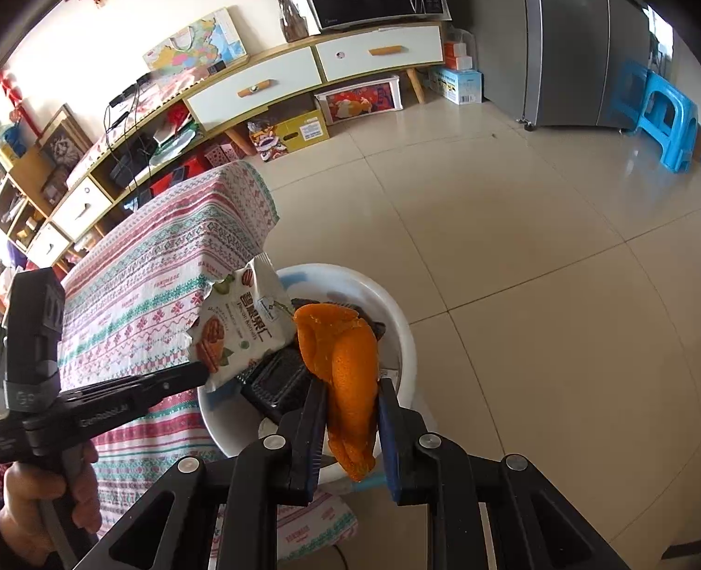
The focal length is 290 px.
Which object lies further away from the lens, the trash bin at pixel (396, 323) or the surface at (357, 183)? the surface at (357, 183)
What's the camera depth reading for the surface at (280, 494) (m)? ~0.058 meters
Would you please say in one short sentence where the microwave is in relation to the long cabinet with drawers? The microwave is on top of the long cabinet.
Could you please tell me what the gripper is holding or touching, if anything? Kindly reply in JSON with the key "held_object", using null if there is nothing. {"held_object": "orange peel"}
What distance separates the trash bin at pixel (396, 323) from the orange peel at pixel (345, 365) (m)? ~0.112 meters
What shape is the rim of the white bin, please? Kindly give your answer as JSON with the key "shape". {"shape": "round"}
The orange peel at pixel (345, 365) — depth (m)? ~0.111 meters
